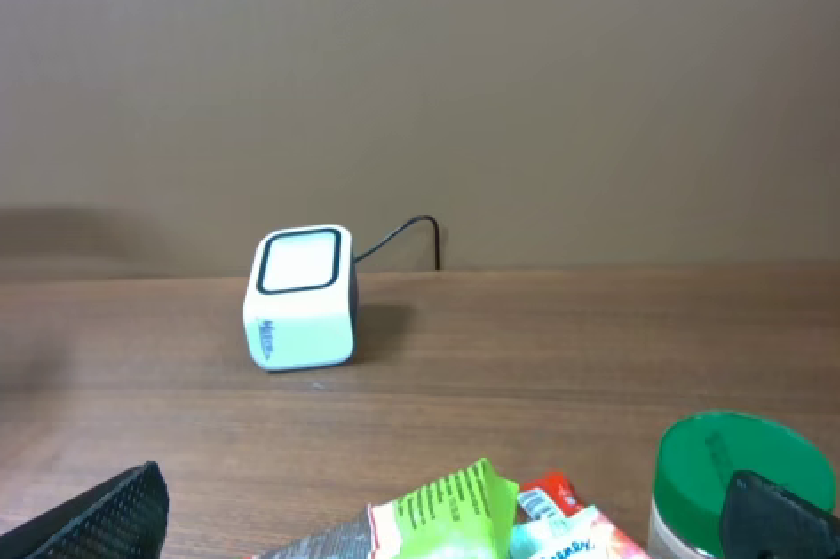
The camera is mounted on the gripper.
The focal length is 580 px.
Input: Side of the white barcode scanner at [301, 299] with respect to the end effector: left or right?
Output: It's left for the white barcode scanner at [301, 299].
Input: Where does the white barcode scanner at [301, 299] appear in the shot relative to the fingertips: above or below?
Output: The white barcode scanner at [301, 299] appears above the fingertips in the shot.
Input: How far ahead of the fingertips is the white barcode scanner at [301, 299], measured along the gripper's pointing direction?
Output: Something like 35.3 centimetres.
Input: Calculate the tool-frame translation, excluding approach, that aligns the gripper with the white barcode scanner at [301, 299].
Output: Move 11.9 centimetres left and 13.5 centimetres down.
